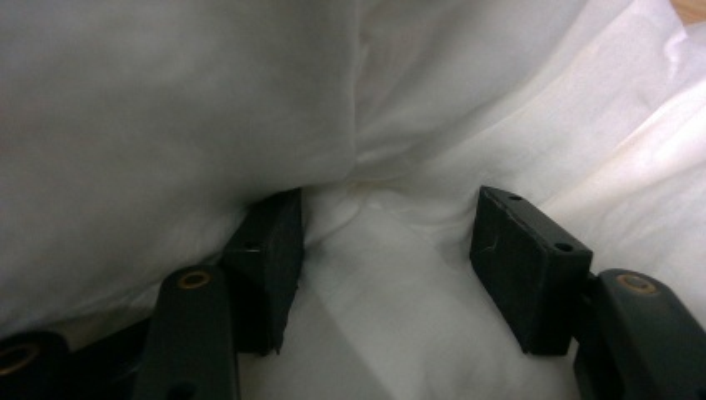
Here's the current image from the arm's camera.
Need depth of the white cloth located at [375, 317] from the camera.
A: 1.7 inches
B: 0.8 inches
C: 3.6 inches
C
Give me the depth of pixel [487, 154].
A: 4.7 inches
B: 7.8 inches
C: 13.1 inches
A
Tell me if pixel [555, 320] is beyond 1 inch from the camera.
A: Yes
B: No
A
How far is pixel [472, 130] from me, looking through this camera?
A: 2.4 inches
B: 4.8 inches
B
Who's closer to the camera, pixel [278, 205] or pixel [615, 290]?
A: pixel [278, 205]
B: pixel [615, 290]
B
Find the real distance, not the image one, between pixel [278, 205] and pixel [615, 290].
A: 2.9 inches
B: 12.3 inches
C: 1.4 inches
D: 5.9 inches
A
